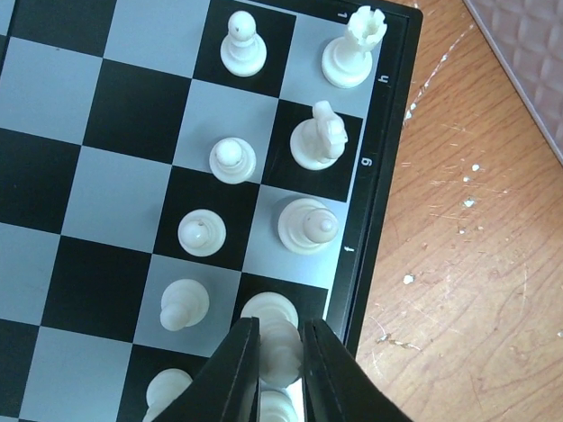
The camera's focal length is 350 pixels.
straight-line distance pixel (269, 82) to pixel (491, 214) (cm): 10.7
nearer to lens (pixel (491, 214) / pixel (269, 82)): pixel (269, 82)
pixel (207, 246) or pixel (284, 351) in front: pixel (284, 351)
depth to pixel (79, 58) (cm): 12.1
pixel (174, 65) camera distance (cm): 12.3
